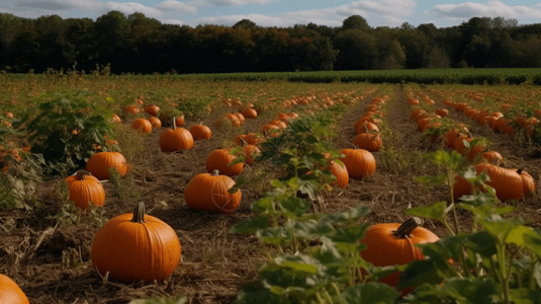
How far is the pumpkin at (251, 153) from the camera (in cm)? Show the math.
Endpoints: (242, 138), (248, 164)
Physical span ≈ 35.7 cm
Span in the image = √((248 - 242)² + (164 - 138)²) = 27 px
Focal length ≈ 500 px
Distance from the camera = focal length × physical span / span in the image = 500 × 35.7 / 27 = 661.1 cm
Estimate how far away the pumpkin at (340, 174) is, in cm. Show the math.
Endpoints: (335, 160), (344, 188)
Physical span ≈ 31.7 cm
Span in the image = √((344 - 335)² + (188 - 160)²) = 29 px
Distance from the camera = focal length × physical span / span in the image = 500 × 31.7 / 29 = 546.6 cm
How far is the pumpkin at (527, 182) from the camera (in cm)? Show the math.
Endpoints: (521, 169), (530, 195)
Physical span ≈ 29.4 cm
Span in the image = √((530 - 521)² + (195 - 169)²) = 28 px
Distance from the camera = focal length × physical span / span in the image = 500 × 29.4 / 28 = 525.0 cm
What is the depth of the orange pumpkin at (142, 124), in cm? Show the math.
Endpoints: (131, 123), (152, 129)
Physical span ≈ 40.7 cm
Span in the image = √((152 - 131)² + (129 - 123)²) = 22 px
Distance from the camera = focal length × physical span / span in the image = 500 × 40.7 / 22 = 925.0 cm
